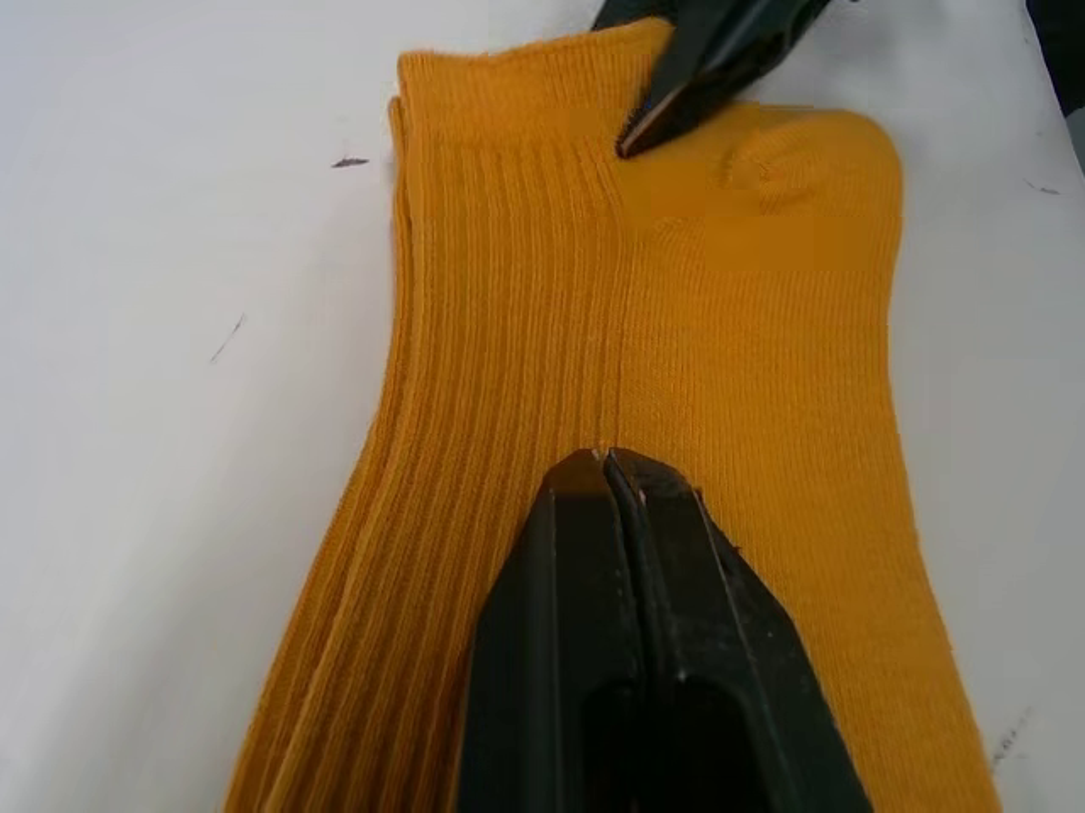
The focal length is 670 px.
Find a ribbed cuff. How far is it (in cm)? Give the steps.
Pixel: (573, 85)
Endpoints: (404, 110), (648, 75)
Apparent span = sqrt((648 - 404)^2 + (110 - 75)^2) = 246 px
Physical span ≈ 4.9 cm
Distance from the camera = focal length * physical span / apparent span = 670 * 4.9 / 246 = 13.3 cm
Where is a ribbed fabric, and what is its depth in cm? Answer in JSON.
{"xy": [680, 304], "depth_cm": 11.8}
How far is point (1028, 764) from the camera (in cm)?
8.1
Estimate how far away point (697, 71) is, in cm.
12.8
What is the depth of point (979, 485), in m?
0.101
